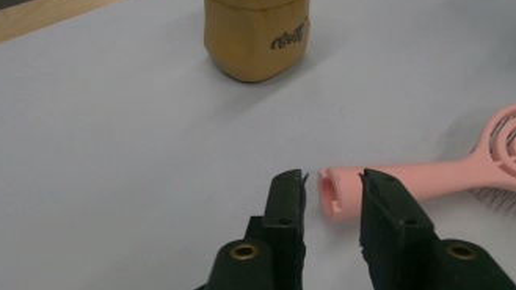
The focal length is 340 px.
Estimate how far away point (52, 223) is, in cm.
19.3
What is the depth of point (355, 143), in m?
0.24
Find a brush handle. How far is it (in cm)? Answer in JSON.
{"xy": [433, 181], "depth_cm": 19.5}
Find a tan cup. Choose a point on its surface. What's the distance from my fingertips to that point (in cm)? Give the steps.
Where the fingertips would meet: at (327, 201), depth ≈ 11.4 cm
Tan cup: at (258, 19), depth ≈ 22.9 cm
Forward = object depth - fingertip depth = 22.9 - 11.4 = 11.5 cm
Right of the fingertips ≈ -3.7 cm
Down from the fingertips ≈ -11.5 cm
Straight-line distance = √(forward² + right² + down²) = √(11.5² + (-3.7)² + (-11.5)²) = 16.7 cm
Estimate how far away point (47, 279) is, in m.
0.17
